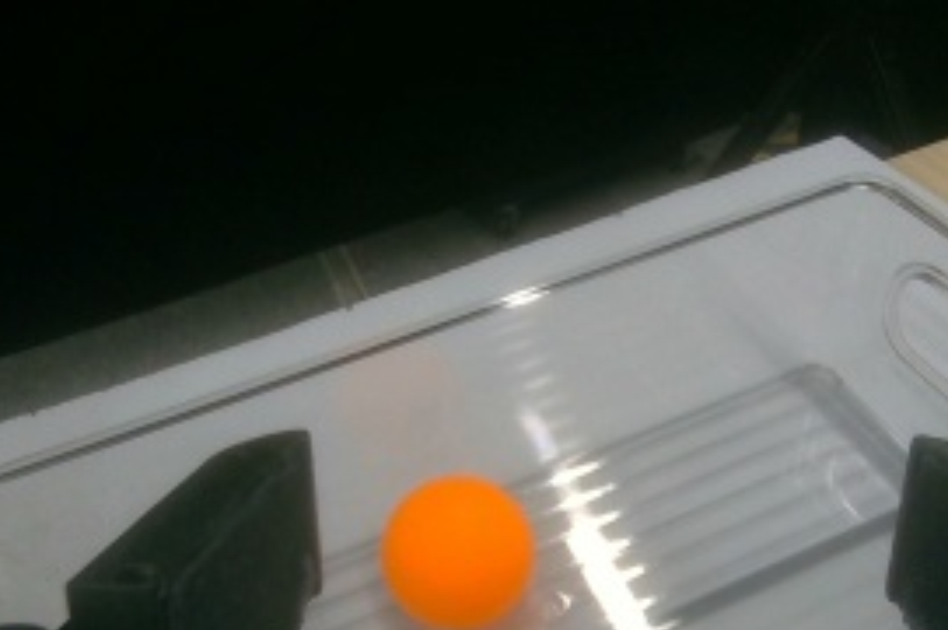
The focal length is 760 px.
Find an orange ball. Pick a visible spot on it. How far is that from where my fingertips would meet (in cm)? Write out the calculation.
Where the fingertips would meet: at (593, 478), depth ≈ 11.2 cm
Orange ball: at (460, 554), depth ≈ 18.7 cm
Ahead = object depth - fingertip depth = 18.7 - 11.2 = 7.5 cm
Right of the fingertips ≈ -2.7 cm
Down from the fingertips ≈ 2.4 cm
Distance = sqrt(ahead^2 + right^2 + down^2) = sqrt(7.5^2 + (-2.7)^2 + 2.4^2) = 8.3 cm
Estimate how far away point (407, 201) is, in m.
1.211
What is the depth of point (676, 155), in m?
1.592
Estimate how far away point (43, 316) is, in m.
1.086
